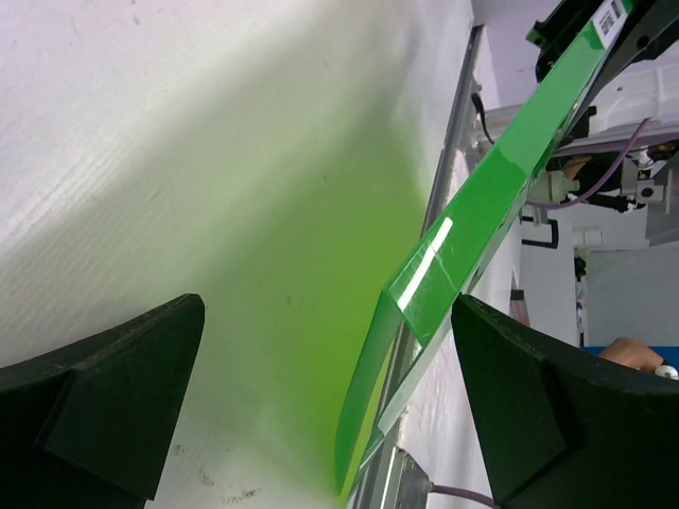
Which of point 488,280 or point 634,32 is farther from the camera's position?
point 488,280

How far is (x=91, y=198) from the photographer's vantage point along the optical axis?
0.137 metres

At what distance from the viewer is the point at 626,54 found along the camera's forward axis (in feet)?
0.962

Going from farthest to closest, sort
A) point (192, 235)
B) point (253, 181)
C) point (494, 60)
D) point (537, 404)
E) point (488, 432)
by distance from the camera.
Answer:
point (494, 60) > point (253, 181) > point (192, 235) > point (488, 432) > point (537, 404)

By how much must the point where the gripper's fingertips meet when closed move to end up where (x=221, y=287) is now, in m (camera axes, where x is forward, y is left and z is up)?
(0.038, 0.049, 0.004)

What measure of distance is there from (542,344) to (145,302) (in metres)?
0.133

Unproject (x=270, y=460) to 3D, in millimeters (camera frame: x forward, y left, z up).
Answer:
(212, 37, -103)

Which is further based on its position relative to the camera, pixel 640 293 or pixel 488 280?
pixel 640 293

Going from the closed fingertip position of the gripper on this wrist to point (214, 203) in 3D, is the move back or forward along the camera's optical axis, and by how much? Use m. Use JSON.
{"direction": "forward", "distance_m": 0.036}

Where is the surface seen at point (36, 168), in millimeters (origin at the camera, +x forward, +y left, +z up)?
(122, 91, 28)

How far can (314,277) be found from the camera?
10.05 inches

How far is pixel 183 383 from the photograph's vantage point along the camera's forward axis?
0.134 m

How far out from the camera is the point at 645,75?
514 mm

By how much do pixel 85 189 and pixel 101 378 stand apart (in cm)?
7.5

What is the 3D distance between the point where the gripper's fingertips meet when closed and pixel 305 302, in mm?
97

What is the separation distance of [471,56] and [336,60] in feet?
1.740

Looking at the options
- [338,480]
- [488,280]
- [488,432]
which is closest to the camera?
[488,432]

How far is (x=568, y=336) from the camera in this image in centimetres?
250.1

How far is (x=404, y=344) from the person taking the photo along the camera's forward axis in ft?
1.189

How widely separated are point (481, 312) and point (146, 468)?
0.103 m

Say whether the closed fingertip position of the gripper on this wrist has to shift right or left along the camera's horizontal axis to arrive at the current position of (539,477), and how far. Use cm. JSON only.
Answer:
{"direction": "right", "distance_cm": 4.7}

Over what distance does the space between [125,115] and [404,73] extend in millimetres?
325

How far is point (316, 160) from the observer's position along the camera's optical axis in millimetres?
263

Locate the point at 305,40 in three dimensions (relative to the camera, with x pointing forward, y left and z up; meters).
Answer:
(0.255, 0.023, 0.136)

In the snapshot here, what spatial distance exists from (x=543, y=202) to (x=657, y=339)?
2.058 metres

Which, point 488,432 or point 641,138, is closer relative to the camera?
point 488,432

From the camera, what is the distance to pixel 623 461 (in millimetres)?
62
